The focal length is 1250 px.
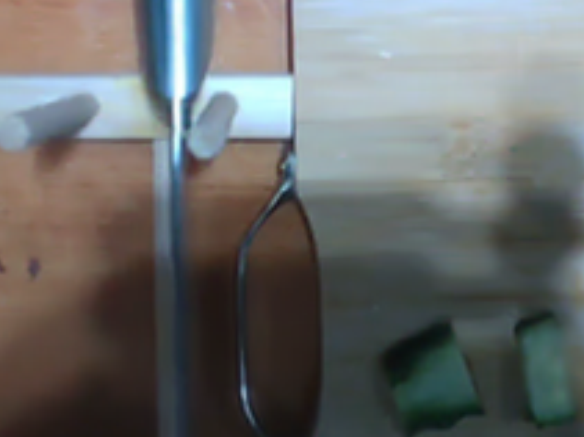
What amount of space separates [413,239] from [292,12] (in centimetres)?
7.9

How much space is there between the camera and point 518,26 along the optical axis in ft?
1.239

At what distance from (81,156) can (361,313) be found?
4.04 inches

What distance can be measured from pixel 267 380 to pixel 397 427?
4.5 cm

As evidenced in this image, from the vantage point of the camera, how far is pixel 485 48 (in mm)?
378

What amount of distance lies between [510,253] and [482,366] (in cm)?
3.7

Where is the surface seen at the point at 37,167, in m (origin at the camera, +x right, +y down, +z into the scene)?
(-0.082, -0.016, 0.400)

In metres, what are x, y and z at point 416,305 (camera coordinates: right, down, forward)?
(0.039, 0.027, 0.389)

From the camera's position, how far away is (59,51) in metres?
0.396

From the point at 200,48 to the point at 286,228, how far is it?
80 mm

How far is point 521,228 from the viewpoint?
0.386 metres

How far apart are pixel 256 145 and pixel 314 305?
0.055 metres

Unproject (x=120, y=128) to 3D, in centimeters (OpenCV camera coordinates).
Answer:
(-5.3, -2.8, 38.6)

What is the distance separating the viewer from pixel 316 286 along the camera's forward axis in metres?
0.403

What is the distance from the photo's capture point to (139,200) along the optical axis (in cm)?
40.2

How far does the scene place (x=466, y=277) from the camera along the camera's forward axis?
0.388m

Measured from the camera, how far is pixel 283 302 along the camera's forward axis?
404 millimetres

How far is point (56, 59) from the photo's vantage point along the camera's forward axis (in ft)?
1.299
